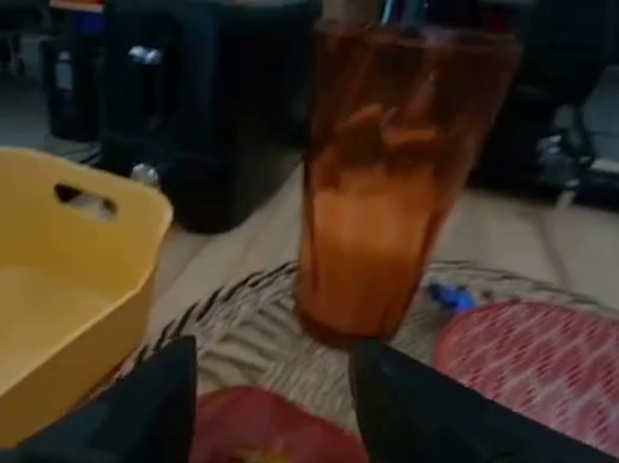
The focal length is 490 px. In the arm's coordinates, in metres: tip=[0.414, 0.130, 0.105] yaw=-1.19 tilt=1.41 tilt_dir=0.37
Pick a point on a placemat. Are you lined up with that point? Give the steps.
Placemat: at (256, 348)
Where the gripper would land, going straight down: (271, 436)
Offset right in the image ≈ 0.007 m (as if seen from straight overhead; perspective puts the point's pixel left of the landing spot)
Offset up in the image ≈ 0.132 m
Image right, in the arm's axes = (cos(yaw), sin(yaw)) = (cos(-1.19), sin(-1.19)) = (0.372, -0.928)
Image up, in the arm's axes = (-sin(yaw), cos(yaw)) = (0.928, 0.372)
Move = offset right × image right + offset up × image up = 0.007 × (0.372, -0.928) + 0.132 × (0.928, 0.372) = (0.125, 0.043) m
Goal = tip + move = (0.414, 0.130) + (0.125, 0.043) = (0.539, 0.173) m
Length of the move = √(0.125² + 0.043²) = 0.132 m
Lined up (within 0.02 m)? 0.132 ≥ 0.02, so no
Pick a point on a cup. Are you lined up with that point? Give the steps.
Cup: at (410, 83)
Where the gripper would land, going straight down: (271, 436)
Offset right in the image ≈ 0.053 m
Offset up in the image ≈ 0.117 m
Image right, in the arm's axes = (cos(yaw), sin(yaw)) = (cos(-1.19), sin(-1.19)) = (0.372, -0.928)
Image up, in the arm's axes = (-sin(yaw), cos(yaw)) = (0.928, 0.372)
Move = offset right × image right + offset up × image up = 0.053 × (0.372, -0.928) + 0.117 × (0.928, 0.372) = (0.128, -0.006) m
Goal = tip + move = (0.414, 0.130) + (0.128, -0.006) = (0.542, 0.124) m
Length of the move = √(0.128² + (-0.006)²) = 0.128 m
Lined up (within 0.02 m)? 0.128 ≥ 0.02, so no
